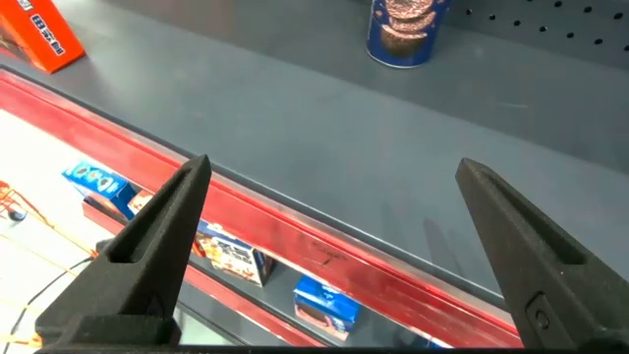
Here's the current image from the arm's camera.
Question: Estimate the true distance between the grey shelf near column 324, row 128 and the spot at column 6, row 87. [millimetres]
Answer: 322 millimetres

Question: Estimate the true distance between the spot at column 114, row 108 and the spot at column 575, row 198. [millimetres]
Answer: 395 millimetres

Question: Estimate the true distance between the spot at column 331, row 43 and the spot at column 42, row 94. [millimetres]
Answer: 293 millimetres

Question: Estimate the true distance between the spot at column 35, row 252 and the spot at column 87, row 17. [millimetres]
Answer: 1206 millimetres

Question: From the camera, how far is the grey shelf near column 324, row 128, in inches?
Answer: 11.0 inches

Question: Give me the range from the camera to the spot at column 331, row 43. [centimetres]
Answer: 35.2 centimetres

